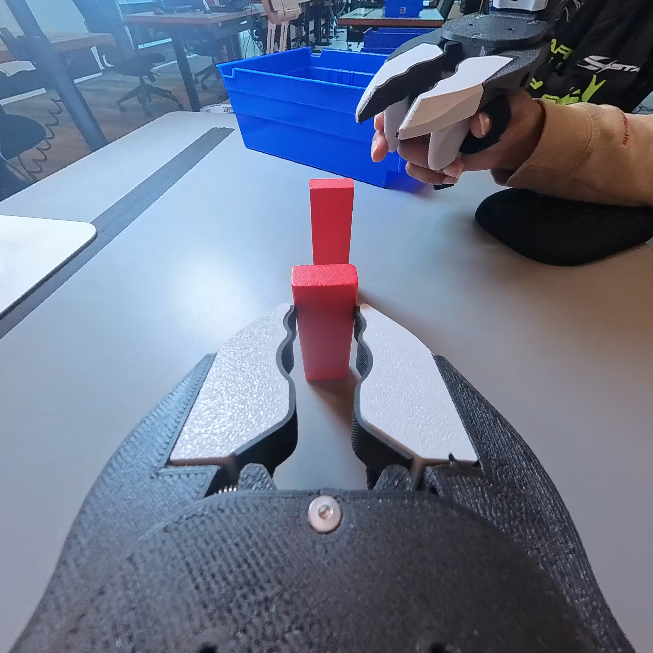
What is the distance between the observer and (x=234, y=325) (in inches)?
8.75

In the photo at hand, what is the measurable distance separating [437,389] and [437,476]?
27 millimetres

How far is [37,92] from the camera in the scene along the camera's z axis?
3.091m

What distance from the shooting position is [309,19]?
4610 mm

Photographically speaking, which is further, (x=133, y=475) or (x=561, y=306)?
(x=561, y=306)

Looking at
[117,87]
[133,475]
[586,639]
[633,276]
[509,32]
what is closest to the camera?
[586,639]

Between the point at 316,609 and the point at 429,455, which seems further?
the point at 429,455

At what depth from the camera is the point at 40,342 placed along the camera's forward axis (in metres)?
0.212

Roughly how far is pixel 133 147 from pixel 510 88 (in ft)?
1.817

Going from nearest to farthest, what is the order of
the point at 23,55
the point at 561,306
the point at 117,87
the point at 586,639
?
the point at 586,639
the point at 561,306
the point at 23,55
the point at 117,87

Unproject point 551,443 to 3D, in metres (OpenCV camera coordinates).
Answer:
(0.135, 0.070, 0.164)

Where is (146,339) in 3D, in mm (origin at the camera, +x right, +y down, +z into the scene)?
(-141, 10, 213)

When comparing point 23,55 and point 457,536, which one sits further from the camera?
point 23,55

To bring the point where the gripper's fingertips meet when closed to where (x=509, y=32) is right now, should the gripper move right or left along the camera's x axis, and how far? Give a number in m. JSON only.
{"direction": "right", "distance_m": 0.127}

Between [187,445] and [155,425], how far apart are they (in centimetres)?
1.2

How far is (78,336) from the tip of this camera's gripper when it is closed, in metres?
0.208

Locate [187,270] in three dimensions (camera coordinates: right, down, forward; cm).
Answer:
(-13.4, -5.4, 26.5)

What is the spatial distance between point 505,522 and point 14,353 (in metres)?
0.308

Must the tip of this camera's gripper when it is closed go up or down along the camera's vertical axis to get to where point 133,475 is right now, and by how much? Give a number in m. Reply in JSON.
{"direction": "down", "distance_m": 0.041}

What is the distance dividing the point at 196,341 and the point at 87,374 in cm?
7.4

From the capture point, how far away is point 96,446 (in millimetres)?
164

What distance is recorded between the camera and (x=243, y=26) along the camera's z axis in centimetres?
269.4

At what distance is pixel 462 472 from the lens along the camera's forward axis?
6.1 cm

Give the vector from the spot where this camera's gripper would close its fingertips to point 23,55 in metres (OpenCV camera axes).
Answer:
(-0.453, -0.397, 0.266)

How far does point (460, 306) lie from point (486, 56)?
0.173 meters

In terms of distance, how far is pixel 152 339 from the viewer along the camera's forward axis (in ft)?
0.700

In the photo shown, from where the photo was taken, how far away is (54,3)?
11.031ft
